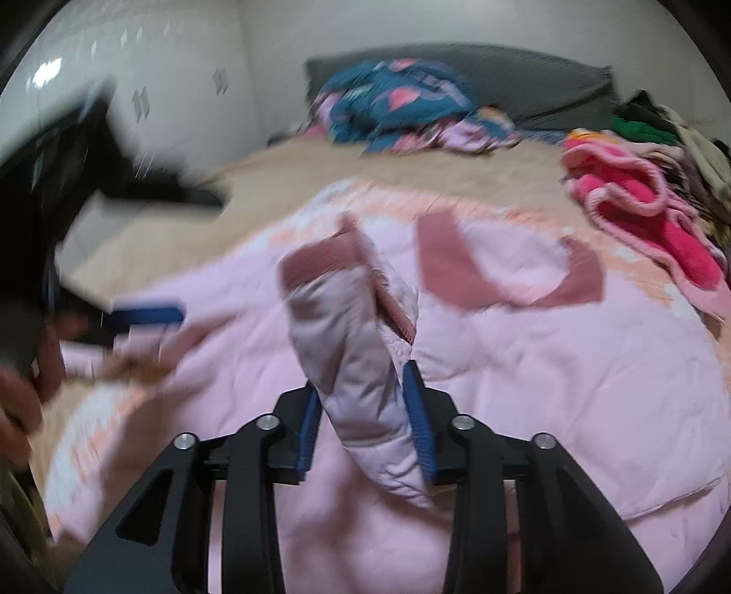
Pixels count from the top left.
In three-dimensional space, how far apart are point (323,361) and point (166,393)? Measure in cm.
19.4 centimeters

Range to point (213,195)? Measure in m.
0.095 meters

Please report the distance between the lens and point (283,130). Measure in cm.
220.3 centimeters

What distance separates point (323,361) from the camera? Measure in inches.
3.7 inches

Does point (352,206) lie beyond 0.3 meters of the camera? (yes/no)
yes

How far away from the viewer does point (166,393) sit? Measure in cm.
18.9 centimeters

